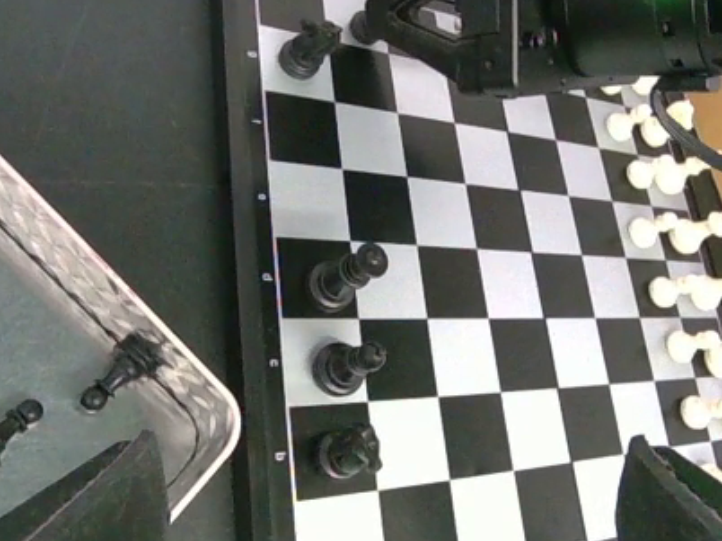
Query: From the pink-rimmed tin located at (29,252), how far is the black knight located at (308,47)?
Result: 13.0 cm
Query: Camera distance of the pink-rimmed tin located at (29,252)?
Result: 23.4 cm
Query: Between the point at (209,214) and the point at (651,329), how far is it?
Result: 22.4 cm
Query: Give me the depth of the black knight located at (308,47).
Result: 28.3 cm
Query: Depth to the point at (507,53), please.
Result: 21.5 cm
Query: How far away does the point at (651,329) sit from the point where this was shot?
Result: 35.0 cm
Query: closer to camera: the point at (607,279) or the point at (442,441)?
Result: the point at (442,441)
